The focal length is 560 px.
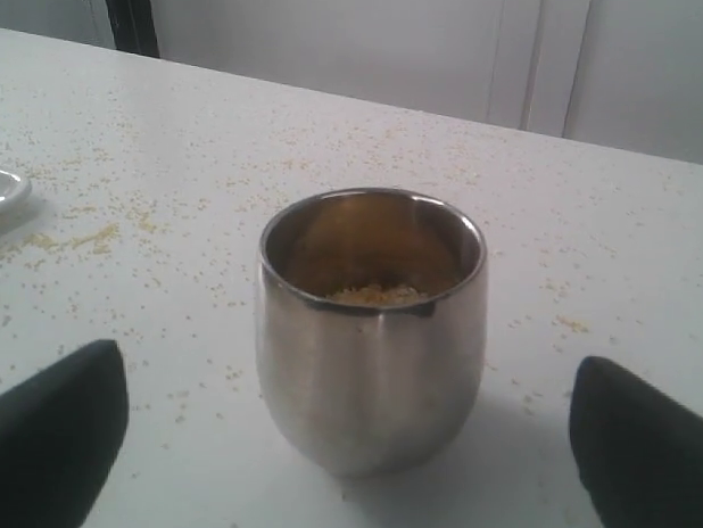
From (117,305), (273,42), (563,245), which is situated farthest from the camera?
(273,42)

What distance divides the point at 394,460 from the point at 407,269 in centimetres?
6.8

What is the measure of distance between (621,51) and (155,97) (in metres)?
0.63

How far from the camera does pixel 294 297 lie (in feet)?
0.48

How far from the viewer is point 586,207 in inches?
13.48

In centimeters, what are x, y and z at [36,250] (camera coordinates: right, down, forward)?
(-17.0, -0.7, 30.6)

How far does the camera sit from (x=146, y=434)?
20.5 centimetres

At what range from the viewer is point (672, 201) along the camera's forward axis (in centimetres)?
34.6

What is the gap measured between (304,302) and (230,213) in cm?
21.2

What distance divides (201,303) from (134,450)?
0.08m

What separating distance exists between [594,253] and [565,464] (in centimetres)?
14.3

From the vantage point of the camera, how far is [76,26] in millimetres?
1195

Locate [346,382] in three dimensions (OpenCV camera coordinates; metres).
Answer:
(-0.001, 0.032, 0.153)

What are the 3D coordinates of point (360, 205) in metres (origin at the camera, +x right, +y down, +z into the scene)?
(0.003, -0.021, 0.198)

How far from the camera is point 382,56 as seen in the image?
970 millimetres

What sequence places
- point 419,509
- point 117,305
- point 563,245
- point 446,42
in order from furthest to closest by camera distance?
point 446,42
point 563,245
point 117,305
point 419,509

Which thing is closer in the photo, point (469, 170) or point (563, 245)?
point (563, 245)

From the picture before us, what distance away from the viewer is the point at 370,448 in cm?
16.5

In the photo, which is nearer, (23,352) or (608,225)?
(23,352)

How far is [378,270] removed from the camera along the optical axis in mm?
209

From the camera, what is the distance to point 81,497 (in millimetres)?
102

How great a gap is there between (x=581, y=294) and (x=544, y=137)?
0.20 meters

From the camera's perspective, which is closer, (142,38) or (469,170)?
(469,170)
